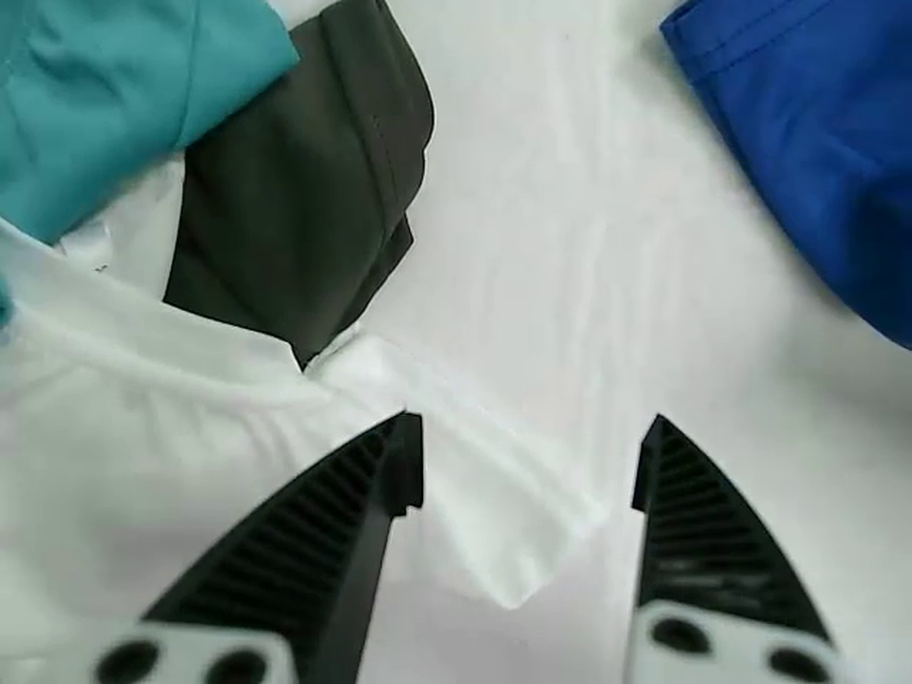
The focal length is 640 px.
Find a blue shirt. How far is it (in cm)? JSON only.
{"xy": [814, 144], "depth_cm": 18.7}
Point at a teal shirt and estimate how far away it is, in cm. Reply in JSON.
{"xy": [114, 86], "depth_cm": 16.7}
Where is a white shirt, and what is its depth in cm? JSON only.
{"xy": [170, 455], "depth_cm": 21.0}
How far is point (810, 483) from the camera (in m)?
0.212
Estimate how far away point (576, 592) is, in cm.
23.2
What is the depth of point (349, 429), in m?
0.218
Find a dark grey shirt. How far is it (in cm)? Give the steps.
Pixel: (298, 184)
Opposite edges: (211, 318), (409, 46)
Size in the image = √((409 − 211)² + (318 − 46)²) = 336 px
Real size ≈ 10.1 cm
Depth = focal length × real size ÷ size in the image = 640 × 10.1 ÷ 336 = 19.2 cm
